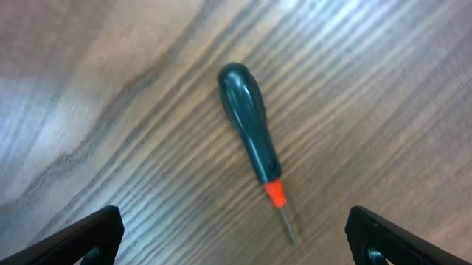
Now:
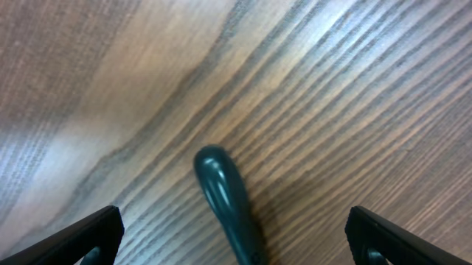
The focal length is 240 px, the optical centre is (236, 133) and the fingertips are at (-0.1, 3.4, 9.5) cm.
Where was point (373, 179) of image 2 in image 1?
[372, 97]
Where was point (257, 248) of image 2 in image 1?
[272, 157]
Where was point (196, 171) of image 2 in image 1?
[220, 87]
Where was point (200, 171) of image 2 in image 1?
[224, 85]
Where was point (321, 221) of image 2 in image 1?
[327, 137]
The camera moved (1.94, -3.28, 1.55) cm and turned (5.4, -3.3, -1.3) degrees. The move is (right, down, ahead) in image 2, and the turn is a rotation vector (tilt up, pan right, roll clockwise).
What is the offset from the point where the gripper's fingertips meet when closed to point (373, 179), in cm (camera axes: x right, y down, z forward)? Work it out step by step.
Match in image 1: (372, 97)
Lens distortion: small
Without the rotation = (372, 97) rotated by (-5.4, 3.3, 1.3) degrees = (390, 122)
Disparity in y = 122 - 179 = -57 px
Pixels from centre = 122 - 133 = -11 px
Depth = (focal length × move down - pixels from centre × move ahead) / disparity = (240 × (-3.28) - (-11) × 1.55) / (-57) = (-787.2 - (-17.05)) / (-57) = -770.15 / (-57) = 13.5 cm
Right of the camera = (x - centre x) × depth / focal length = (373 - 236) × 13.5 / 240 = 7.7 cm
Down from the camera = (y - centre y) × depth / focal length = (179 - 133) × 13.5 / 240 = 2.6 cm
From the fingertips = (right, down, depth) - fingertips = (7.7, 2.6, 13.5) - (-0.1, 3.4, 9.5) = (7.8, -0.8, 4.0) cm
Would closing now pinch that exact spot? no
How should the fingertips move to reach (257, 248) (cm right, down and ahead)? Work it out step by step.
Match in image 1: (272, 157)
Lens distortion: small
Without the rotation = (272, 157) rotated by (-5.4, 3.3, 1.3) degrees = (286, 182)
Disparity in y = 182 - 248 = -66 px
Pixels from centre = 182 - 133 = 49 px
Depth = (focal length × move down - pixels from centre × move ahead) / disparity = (240 × (-3.28) - 49 × 1.55) / (-66) = (-787.2 - 75.95) / (-66) = -863.15 / (-66) = 13.1 cm
Right of the camera = (x - centre x) × depth / focal length = (257 - 236) × 13.1 / 240 = 1.1 cm
Down from the camera = (y - centre y) × depth / focal length = (248 - 133) × 13.1 / 240 = 6.3 cm
From the fingertips = (right, down, depth) - fingertips = (1.1, 6.3, 13.1) - (-0.1, 3.4, 9.5) = (1.2, 2.9, 3.6) cm
Would closing now pinch that exact spot? no
